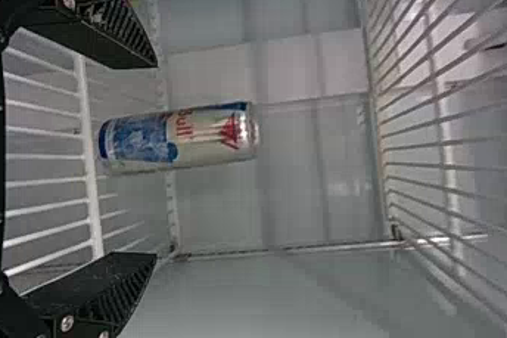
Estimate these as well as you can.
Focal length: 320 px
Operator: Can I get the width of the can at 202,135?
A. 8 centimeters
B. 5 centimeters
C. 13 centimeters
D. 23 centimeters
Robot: B
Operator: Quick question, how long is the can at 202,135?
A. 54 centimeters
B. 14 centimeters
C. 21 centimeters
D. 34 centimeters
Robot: B
